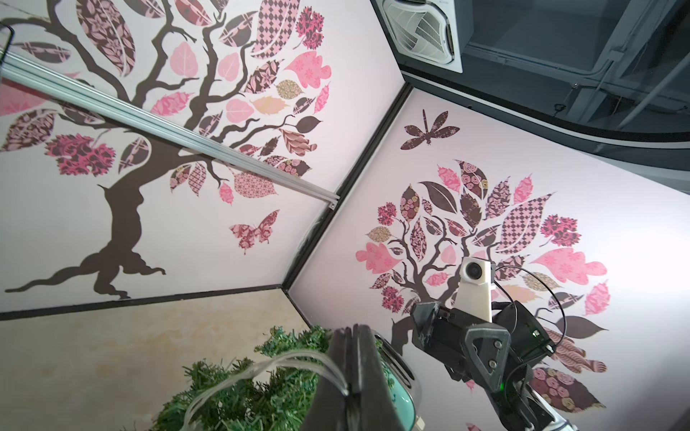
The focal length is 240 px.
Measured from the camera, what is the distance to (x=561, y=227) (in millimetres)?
673

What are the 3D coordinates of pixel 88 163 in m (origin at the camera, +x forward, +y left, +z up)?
(0.447, 0.480, 0.075)

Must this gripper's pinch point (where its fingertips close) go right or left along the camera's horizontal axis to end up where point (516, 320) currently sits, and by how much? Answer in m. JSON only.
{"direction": "right", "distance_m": 0.254}

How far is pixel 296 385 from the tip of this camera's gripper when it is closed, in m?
0.185

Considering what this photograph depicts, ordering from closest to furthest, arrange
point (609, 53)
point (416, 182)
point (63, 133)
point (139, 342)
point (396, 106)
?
1. point (63, 133)
2. point (139, 342)
3. point (416, 182)
4. point (396, 106)
5. point (609, 53)

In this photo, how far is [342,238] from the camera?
1005 mm

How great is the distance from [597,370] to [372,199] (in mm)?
757

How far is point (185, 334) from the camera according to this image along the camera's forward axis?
606mm

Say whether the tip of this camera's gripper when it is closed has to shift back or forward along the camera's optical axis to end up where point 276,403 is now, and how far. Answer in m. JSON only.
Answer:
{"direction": "forward", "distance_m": 0.143}

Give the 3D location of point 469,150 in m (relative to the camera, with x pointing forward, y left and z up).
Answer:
(0.823, -0.417, 0.180)

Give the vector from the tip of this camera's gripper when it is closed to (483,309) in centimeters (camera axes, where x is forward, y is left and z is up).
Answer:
(23.2, -18.4, -8.0)

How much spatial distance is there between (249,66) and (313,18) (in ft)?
0.637

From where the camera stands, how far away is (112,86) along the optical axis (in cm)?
41.3

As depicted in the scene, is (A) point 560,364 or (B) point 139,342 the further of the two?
(A) point 560,364

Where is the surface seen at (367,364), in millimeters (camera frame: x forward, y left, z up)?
(74, -6, -46)

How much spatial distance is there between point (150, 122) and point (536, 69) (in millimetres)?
3538

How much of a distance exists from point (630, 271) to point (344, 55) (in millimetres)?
915

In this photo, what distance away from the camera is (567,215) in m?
0.672

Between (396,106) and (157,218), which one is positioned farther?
(396,106)

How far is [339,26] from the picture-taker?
64.2cm

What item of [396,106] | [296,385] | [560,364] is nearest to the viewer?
[296,385]

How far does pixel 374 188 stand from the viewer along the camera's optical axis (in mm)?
973

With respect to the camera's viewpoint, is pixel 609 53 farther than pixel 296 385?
Yes

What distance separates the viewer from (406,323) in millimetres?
821

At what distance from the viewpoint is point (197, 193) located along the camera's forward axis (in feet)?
2.050

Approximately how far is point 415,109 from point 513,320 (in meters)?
0.781

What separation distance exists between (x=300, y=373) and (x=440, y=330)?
19.8cm
